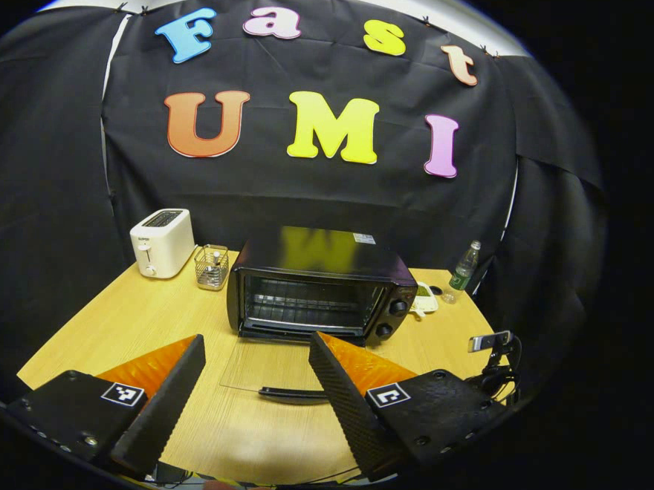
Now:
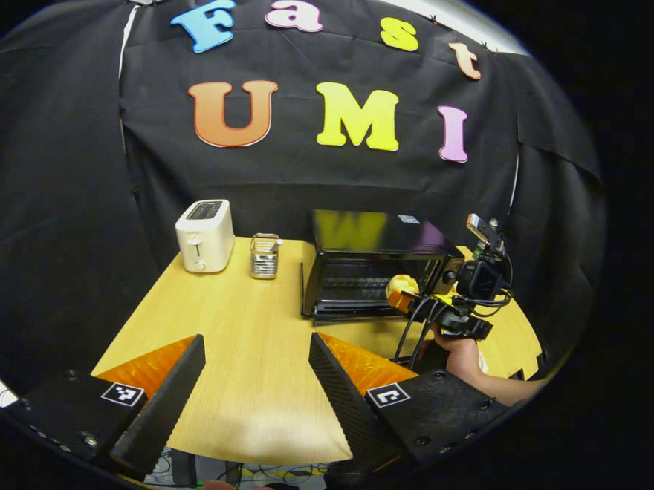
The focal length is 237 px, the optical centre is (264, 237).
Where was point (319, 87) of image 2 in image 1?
[292, 97]
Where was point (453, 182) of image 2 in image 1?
[439, 198]
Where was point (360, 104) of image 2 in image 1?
[336, 113]
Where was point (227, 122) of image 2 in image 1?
[197, 133]
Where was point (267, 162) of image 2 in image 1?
[235, 173]
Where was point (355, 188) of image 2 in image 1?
[326, 202]
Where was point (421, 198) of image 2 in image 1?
[401, 215]
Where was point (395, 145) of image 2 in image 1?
[372, 158]
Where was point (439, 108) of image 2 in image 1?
[427, 117]
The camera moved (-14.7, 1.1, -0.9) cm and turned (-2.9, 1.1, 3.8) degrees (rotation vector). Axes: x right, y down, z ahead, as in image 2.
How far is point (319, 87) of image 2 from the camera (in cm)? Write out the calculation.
In image 1: (292, 97)
Lens distortion: too large to triangulate
Depth by eye ≈ 68.6 cm
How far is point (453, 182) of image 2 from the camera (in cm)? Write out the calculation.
In image 1: (439, 198)
Lens distortion: too large to triangulate
Depth by eye ≈ 74.7 cm
